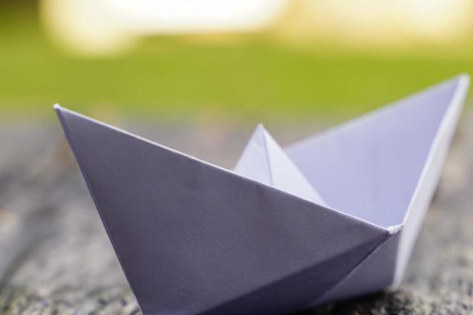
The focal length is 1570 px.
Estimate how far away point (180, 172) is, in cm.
37.6
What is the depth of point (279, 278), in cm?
38.3
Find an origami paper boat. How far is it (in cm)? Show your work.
Location: (269, 212)
Edges: (110, 237), (434, 182)
Apparent span = sqrt((434 - 110)^2 + (237 - 182)^2) = 329 px
True span: about 8.0 cm
Depth = focal length * true span / apparent span = 1570 * 8.0 / 329 = 38.2 cm
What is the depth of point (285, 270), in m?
0.382
